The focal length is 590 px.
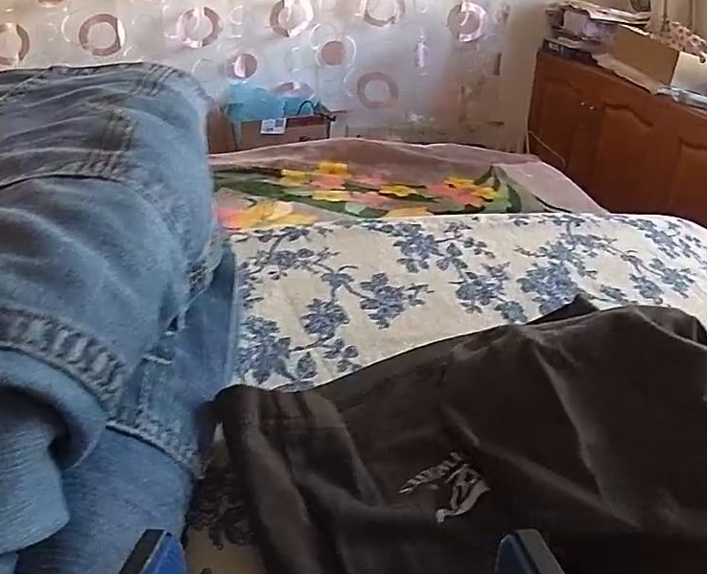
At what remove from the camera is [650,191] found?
1664 millimetres

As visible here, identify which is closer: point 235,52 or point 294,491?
point 294,491

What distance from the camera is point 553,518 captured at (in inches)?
7.20

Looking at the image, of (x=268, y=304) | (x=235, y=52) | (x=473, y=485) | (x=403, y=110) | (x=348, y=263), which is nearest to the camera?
(x=473, y=485)

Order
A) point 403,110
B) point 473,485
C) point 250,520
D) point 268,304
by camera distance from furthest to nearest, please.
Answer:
1. point 403,110
2. point 268,304
3. point 473,485
4. point 250,520

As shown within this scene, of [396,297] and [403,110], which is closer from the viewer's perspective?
[396,297]

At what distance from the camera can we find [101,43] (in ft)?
5.54

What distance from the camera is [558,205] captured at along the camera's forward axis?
127.0 centimetres

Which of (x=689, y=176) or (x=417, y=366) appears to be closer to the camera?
(x=417, y=366)

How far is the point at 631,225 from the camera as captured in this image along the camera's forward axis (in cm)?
47.0

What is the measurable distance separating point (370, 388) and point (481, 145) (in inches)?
83.40

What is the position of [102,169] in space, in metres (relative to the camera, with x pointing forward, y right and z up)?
(0.178, -0.081, 0.041)

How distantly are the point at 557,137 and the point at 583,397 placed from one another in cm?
209.6

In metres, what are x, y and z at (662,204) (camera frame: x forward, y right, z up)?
(1.617, 0.930, 0.282)

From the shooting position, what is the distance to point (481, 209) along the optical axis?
3.913ft

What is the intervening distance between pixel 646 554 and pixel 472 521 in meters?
0.06

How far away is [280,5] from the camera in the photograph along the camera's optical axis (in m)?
1.82

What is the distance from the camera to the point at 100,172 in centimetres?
17.6

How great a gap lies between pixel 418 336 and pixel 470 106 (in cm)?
201.8

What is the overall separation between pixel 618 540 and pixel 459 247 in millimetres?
253

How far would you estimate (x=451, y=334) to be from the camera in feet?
1.01

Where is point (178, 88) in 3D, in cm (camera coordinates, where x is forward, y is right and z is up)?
(26.6, -8.2, 9.8)

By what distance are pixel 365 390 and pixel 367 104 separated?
6.326 feet
